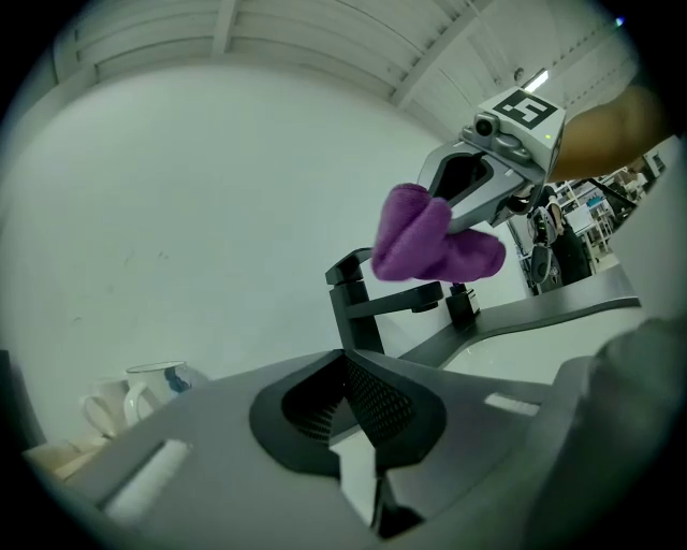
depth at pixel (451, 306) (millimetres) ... 390
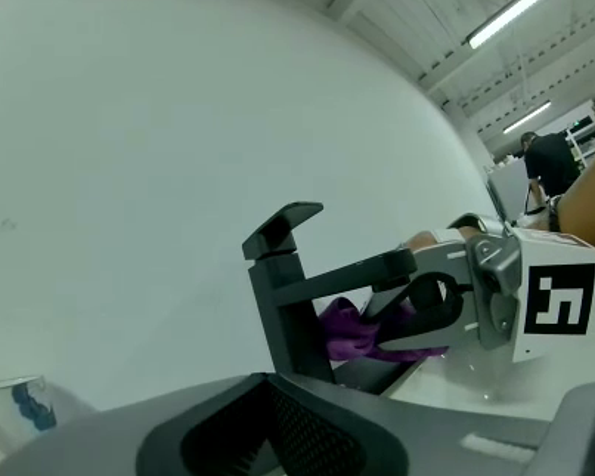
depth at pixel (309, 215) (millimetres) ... 201
